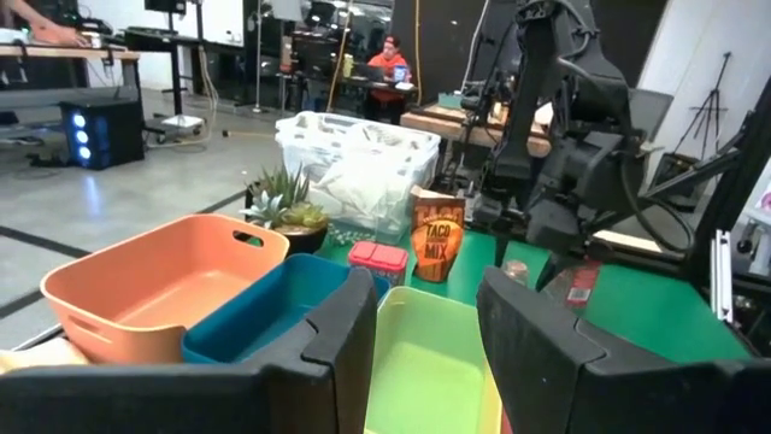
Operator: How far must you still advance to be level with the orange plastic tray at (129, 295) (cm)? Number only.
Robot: 27.7
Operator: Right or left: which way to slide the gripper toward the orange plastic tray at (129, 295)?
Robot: left
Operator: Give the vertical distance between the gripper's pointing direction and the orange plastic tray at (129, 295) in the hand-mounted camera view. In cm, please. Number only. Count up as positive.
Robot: -16.9
